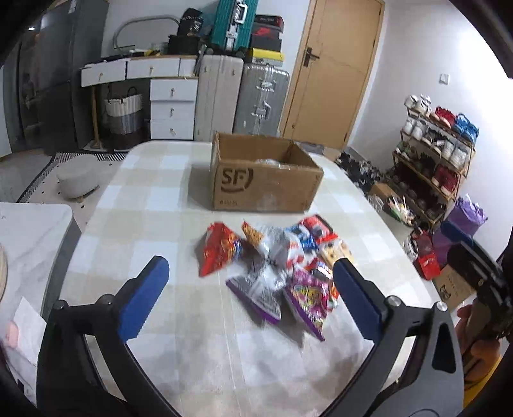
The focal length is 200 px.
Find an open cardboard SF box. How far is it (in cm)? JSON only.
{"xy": [263, 176], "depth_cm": 38.4}
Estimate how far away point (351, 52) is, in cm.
161.9
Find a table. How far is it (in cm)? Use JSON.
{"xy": [154, 199], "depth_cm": 39.9}
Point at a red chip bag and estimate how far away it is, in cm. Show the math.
Pixel: (219, 248)
Opposite edges: (202, 247), (239, 257)
Apparent size = √((239 - 202)² + (257 - 247)²) = 38 px
Actual size ≈ 6.3 cm
Distance = focal length × actual size / apparent size = 200 × 6.3 / 38 = 33.2 cm
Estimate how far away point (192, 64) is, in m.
1.190
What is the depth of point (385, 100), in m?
1.743
